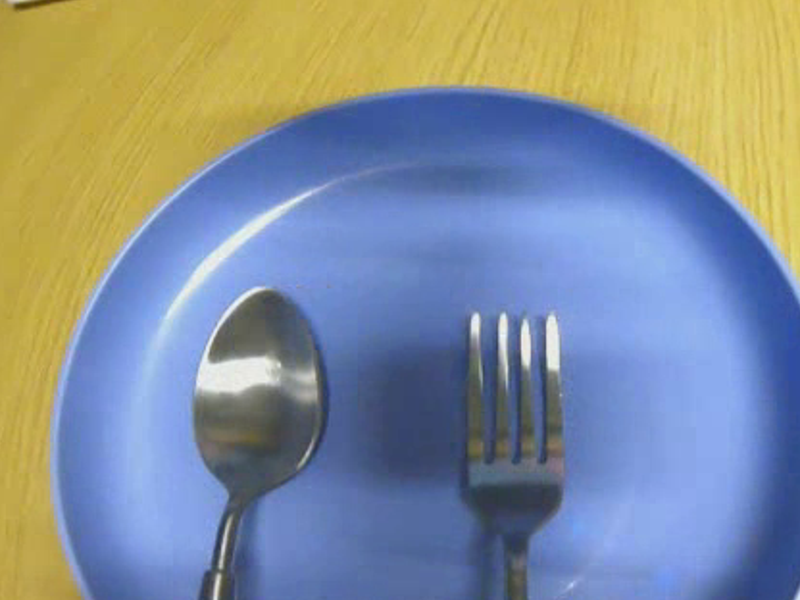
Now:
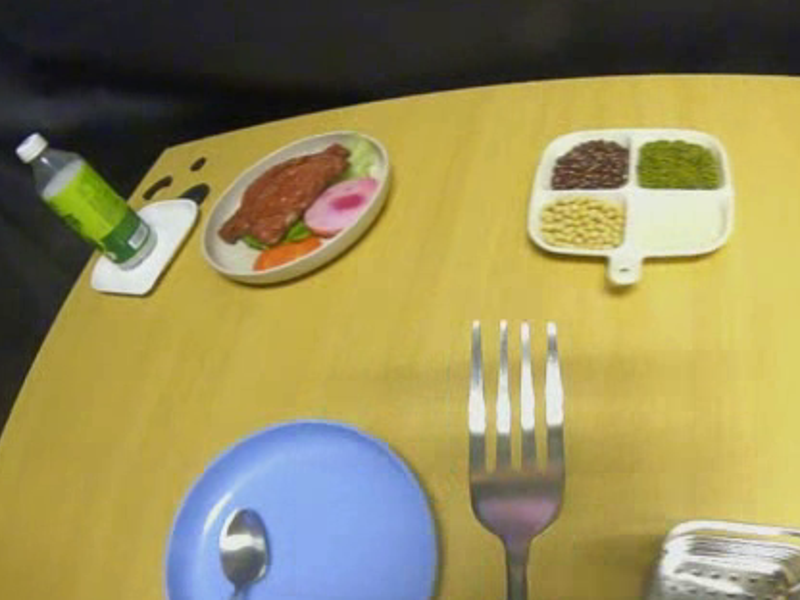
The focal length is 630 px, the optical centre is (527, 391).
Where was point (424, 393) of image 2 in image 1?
[662, 103]
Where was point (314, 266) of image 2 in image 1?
out of view
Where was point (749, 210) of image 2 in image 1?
out of view
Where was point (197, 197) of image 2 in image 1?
out of view
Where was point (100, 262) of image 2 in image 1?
out of view
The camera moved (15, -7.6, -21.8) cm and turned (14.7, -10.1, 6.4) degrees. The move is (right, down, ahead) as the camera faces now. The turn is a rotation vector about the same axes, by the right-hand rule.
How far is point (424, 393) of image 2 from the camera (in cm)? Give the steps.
Match in image 1: (662, 103)
Lens distortion: too large to triangulate
Depth by eye ≈ 44.1 cm
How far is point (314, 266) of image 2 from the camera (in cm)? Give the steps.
Match in image 1: out of view, so can't triangulate
Depth by eye ≈ 52.0 cm
